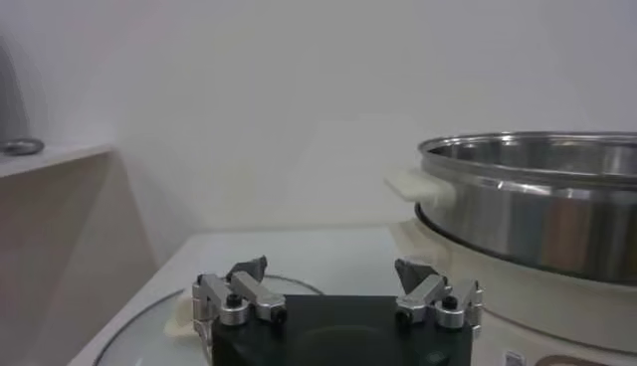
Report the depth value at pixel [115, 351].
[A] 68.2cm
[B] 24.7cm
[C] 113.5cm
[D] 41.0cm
[D] 41.0cm

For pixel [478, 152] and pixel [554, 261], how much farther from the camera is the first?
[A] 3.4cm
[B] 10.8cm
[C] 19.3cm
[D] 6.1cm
[C] 19.3cm

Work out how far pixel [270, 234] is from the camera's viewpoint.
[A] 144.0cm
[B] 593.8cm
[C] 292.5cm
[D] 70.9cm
[D] 70.9cm

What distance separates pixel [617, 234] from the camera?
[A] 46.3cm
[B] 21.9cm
[B] 21.9cm

